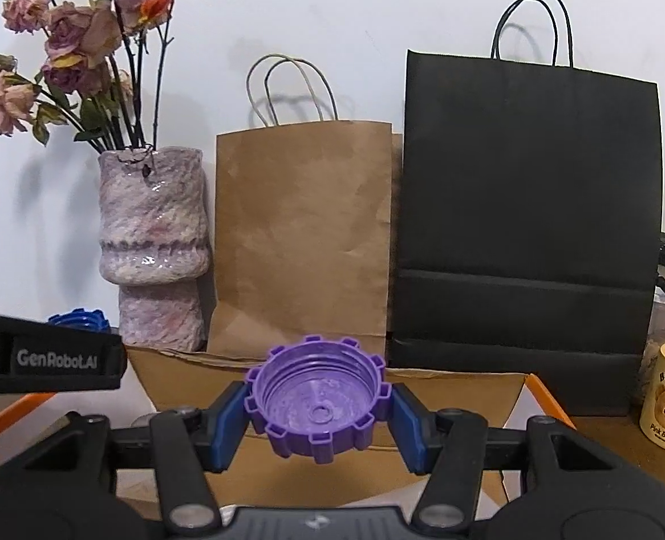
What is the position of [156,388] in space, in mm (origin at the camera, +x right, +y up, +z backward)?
(-148, -99, -325)

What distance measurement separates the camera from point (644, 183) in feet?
0.997

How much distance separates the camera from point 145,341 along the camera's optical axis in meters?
0.448

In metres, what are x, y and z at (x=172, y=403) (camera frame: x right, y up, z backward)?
(-0.134, -0.111, -0.326)

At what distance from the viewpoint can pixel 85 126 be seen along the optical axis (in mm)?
414

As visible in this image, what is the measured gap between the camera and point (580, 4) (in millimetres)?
374

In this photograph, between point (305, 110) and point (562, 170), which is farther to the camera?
point (305, 110)

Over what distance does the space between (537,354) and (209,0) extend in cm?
57.7

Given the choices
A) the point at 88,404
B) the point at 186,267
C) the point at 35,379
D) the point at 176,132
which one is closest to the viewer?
the point at 35,379

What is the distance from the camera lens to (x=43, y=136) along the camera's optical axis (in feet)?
1.269

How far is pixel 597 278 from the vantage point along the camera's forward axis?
33.0 centimetres

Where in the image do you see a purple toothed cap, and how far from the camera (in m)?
(316, 402), 0.147 m

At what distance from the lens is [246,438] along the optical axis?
316 mm

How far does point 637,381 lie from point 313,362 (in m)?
0.369

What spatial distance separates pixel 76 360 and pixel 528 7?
543mm

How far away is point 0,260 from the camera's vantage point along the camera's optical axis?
0.648m

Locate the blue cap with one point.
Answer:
[81,320]

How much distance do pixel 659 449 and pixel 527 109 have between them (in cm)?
32.9

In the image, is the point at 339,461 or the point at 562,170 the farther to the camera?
the point at 562,170
